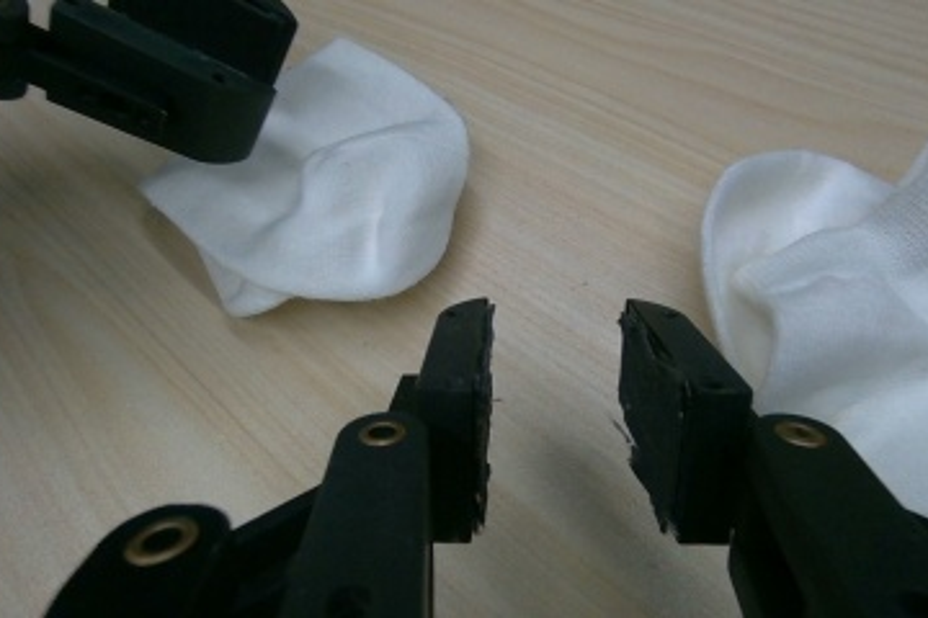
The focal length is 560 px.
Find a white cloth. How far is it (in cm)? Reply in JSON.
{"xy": [315, 222], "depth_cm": 14.4}
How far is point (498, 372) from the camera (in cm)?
14.1
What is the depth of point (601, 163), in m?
0.173
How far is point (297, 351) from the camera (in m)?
0.148
